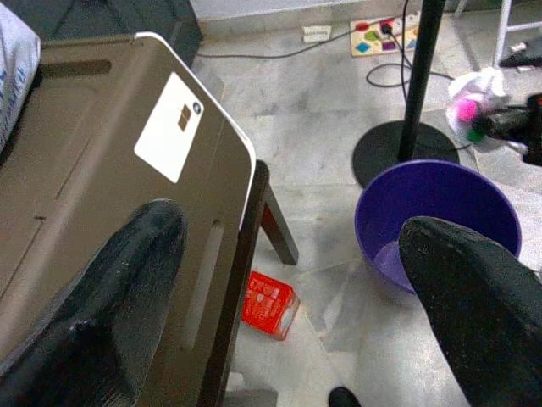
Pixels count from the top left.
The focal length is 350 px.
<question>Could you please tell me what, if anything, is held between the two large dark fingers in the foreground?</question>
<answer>Nothing; they look open and empty.</answer>
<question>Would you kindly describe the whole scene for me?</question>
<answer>Two dark gripper fingers reach into a view of a pale tiled floor, with a large brownish-grey plastic item on the left and a purple bin on the right. A small red box lies on the floor, and a black pole on a round base stands behind the bin. At the right, another dark gripper appears to hold something crumpled and whitish, and a board with colourful shapes lies near the wall.</answer>
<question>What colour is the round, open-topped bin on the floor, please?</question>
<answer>Purple.</answer>
<question>How far is the red box at (269,303) from where the picture was taken (cm)? Digits only.</question>
<answer>76.0</answer>
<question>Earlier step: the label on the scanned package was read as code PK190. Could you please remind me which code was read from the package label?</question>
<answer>The code read from the package label was PK190.</answer>
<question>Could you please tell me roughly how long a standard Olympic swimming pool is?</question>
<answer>About 50 metres.</answer>
<question>Give the depth of the surface at (298,367) relative to the camera. Measure in cm. Digits only.</question>
<answer>79.7</answer>
